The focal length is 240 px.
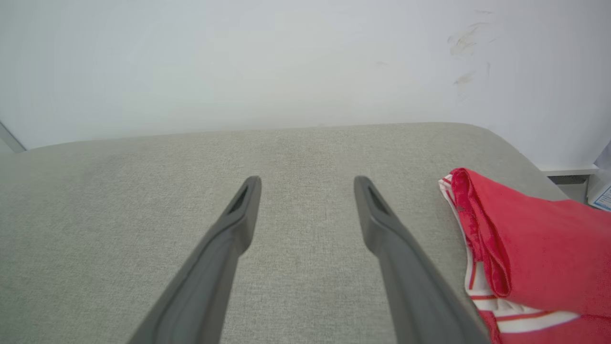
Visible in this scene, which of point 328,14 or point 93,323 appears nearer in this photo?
point 93,323

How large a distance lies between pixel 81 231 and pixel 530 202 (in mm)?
533

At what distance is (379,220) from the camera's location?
82 mm

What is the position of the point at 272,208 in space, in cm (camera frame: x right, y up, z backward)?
(-3.9, -4.9, -29.1)

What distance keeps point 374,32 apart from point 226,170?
0.45 meters

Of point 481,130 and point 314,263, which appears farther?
point 481,130

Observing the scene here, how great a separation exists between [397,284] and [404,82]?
2.022 ft

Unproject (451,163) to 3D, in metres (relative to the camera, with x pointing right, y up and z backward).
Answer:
(0.220, 0.009, -0.347)

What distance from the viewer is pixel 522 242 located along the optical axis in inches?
7.68

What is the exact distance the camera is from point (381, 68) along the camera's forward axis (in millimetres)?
566

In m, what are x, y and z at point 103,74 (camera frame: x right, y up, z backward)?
(-0.545, 0.258, -0.618)

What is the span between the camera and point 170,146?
448 mm

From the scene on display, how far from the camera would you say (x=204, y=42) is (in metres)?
0.56

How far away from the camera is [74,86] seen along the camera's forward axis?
2.116ft

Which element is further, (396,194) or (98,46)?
(98,46)

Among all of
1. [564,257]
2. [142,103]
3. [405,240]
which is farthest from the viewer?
[142,103]

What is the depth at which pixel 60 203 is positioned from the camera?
1.101 feet

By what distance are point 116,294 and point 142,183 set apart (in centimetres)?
17.7

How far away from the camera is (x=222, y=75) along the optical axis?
600 millimetres

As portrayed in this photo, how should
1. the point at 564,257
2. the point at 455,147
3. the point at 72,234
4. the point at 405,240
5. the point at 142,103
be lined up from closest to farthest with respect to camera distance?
the point at 405,240 → the point at 564,257 → the point at 72,234 → the point at 455,147 → the point at 142,103

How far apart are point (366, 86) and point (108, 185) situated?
574mm

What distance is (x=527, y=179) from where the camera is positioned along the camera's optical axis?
1.035ft

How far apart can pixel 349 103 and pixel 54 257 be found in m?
0.62
